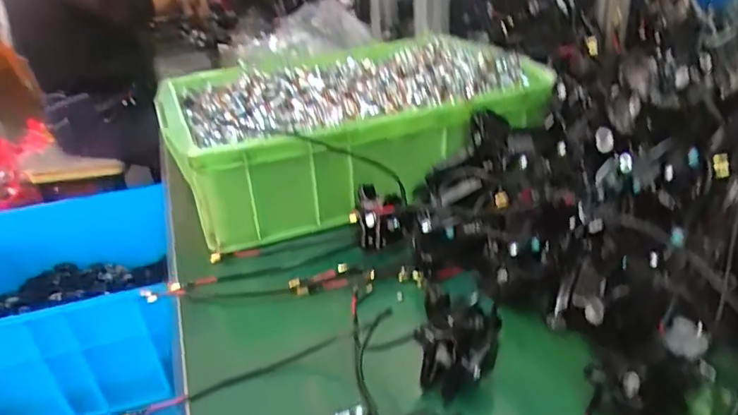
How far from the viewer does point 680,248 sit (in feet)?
1.334

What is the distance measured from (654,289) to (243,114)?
0.445 metres

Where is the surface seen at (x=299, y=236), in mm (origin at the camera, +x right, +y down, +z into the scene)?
(-72, 30, 570)

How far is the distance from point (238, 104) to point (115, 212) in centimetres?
53.1

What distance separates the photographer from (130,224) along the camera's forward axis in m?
1.062

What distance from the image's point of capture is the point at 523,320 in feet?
1.423

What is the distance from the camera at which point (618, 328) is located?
393 mm

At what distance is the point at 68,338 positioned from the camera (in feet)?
2.533

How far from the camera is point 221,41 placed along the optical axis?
145.5 centimetres

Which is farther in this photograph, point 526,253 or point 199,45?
point 199,45

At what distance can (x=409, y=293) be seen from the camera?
491 millimetres

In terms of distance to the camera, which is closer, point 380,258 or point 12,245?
point 380,258

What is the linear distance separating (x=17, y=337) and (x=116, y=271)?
1.069ft

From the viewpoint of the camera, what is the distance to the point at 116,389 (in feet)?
2.600

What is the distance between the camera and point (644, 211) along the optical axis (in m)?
0.471

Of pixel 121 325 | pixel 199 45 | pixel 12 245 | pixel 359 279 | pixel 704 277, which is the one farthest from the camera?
pixel 199 45

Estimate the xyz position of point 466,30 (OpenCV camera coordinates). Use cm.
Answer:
(17.3, -31.3, 97.2)

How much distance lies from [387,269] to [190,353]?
0.192m

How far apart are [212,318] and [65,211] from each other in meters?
0.714

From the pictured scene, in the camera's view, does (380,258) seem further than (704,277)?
Yes

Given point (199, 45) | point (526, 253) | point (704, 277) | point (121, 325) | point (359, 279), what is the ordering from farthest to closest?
point (199, 45) → point (121, 325) → point (359, 279) → point (526, 253) → point (704, 277)

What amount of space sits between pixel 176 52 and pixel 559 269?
121.4 centimetres

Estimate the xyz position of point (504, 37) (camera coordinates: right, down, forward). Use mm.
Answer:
(225, -281, 910)
